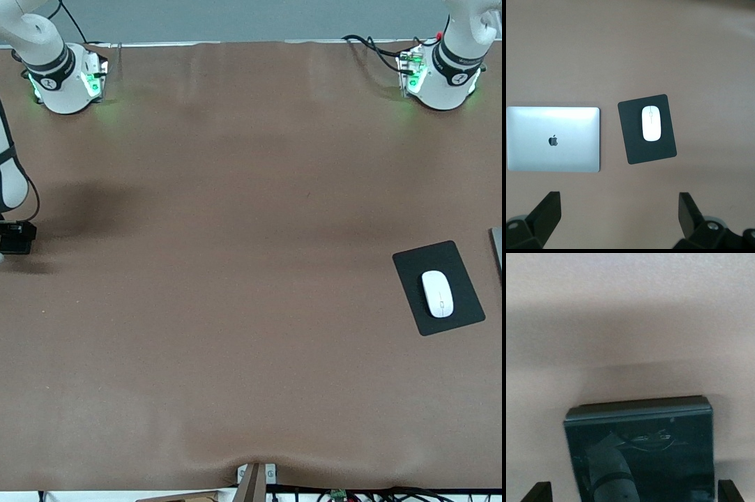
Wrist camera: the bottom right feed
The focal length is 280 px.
The distance of the surface at (633, 441) from the phone at (641, 477) is about 21 millimetres.
Depth comparison of the surface at (557, 328) and the surface at (515, 462): the farther is the surface at (515, 462).
In this image, the depth of the phone at (641, 477) is roughly 143 millimetres.
The surface at (599, 256) sits 126 millimetres from the camera.
The surface at (533, 276) has a depth from the camera of 131 millimetres.
